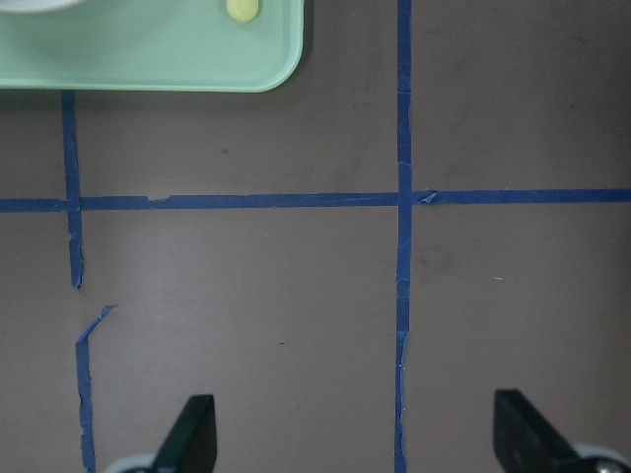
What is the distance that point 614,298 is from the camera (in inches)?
13.92

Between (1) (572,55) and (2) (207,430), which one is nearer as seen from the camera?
(2) (207,430)

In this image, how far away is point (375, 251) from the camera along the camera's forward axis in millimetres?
345

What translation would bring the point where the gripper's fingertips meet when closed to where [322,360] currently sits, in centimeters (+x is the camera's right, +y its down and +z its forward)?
(-0.8, 3.7, 19.3)

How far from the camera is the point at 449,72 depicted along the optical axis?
332 millimetres

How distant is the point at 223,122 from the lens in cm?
33.2

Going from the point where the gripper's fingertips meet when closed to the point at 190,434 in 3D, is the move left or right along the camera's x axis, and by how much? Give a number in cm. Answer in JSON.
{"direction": "left", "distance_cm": 4.5}

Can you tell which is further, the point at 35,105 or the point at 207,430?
the point at 35,105

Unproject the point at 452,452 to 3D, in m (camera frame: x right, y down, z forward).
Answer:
(0.108, 0.171, 0.364)

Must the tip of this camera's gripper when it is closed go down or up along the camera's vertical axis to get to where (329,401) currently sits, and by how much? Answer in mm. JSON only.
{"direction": "down", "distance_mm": 70}

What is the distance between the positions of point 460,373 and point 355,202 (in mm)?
158

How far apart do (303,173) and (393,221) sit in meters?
0.08

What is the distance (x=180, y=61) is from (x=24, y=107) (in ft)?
0.39

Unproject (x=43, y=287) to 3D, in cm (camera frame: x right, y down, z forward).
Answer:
(-20.4, 3.7, 34.1)

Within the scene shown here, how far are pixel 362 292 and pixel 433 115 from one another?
5.54 inches

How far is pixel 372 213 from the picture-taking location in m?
0.34

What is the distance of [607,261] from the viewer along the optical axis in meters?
0.35

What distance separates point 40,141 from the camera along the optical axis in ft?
1.08

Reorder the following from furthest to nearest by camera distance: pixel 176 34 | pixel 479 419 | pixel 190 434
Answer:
1. pixel 479 419
2. pixel 176 34
3. pixel 190 434

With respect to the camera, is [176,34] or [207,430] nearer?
[207,430]

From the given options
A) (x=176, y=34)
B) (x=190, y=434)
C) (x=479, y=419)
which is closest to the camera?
(x=190, y=434)

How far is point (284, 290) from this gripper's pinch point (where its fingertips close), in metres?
0.19

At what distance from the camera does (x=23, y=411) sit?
351 mm

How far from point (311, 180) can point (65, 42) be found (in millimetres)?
199

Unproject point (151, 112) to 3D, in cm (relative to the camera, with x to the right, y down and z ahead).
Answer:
(-11.9, -9.0, 33.0)

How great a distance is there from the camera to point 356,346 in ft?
1.16

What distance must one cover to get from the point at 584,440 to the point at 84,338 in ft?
1.32
